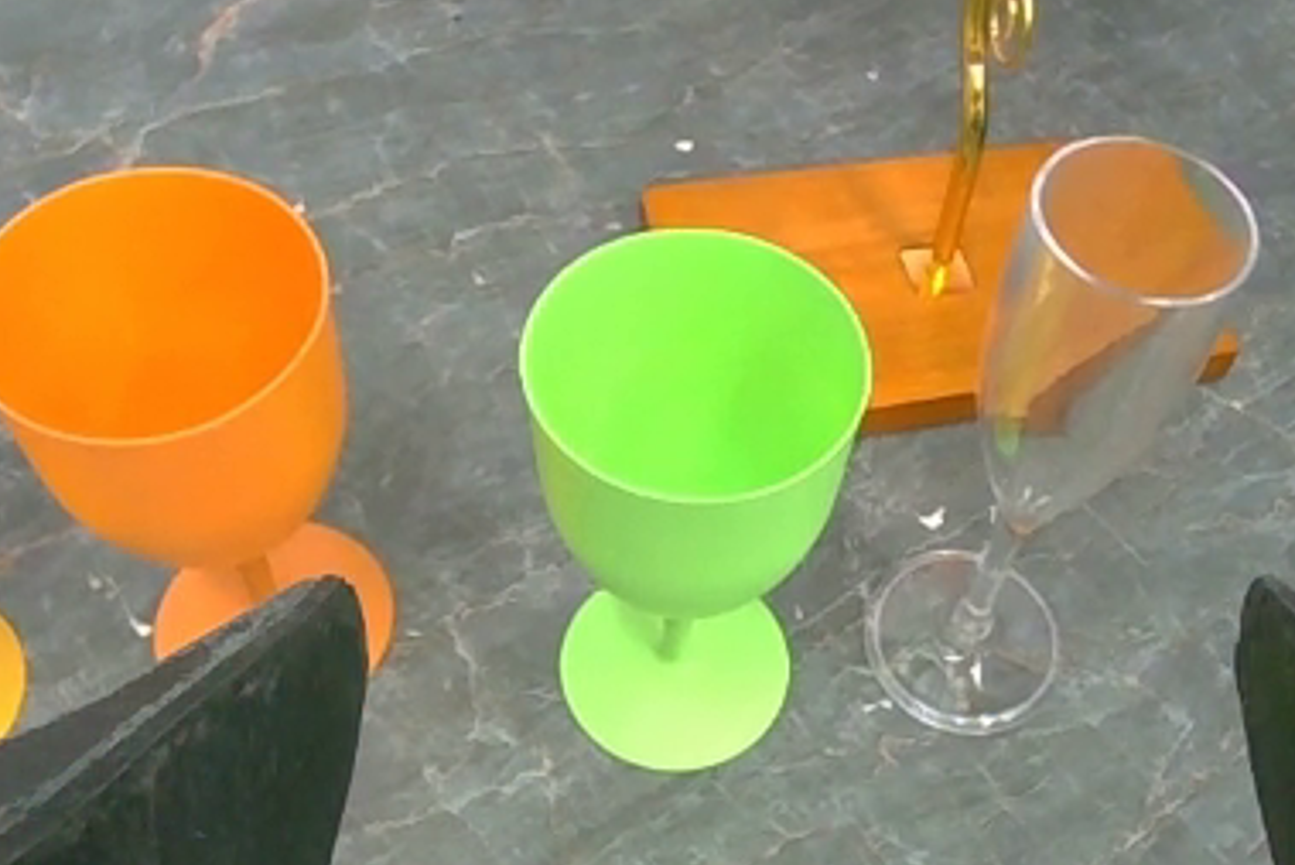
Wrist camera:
Q1. To shift the view from the green cup at [691, 364] toward the orange cup at [148, 292], should the camera pan left or right?
A1. left

Q2. In the horizontal range covered by the orange cup at [148, 292] and the green cup at [691, 364], is the green cup at [691, 364] at the right or left end?
A2. right

